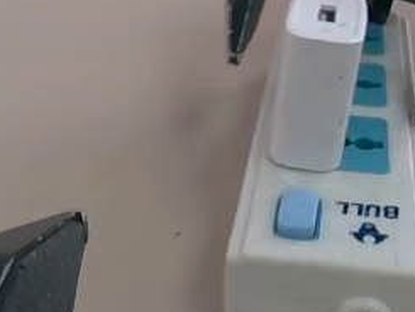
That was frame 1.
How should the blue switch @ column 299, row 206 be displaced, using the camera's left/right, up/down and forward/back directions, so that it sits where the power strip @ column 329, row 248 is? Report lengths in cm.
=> 0.8 cm to the right / 1.1 cm down / 0.7 cm back
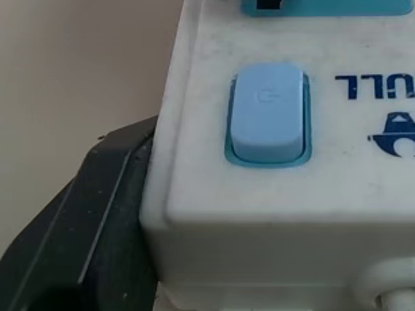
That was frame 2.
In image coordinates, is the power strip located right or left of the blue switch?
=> Right
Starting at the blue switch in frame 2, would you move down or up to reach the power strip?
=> Down
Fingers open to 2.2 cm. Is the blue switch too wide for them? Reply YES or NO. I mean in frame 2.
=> NO
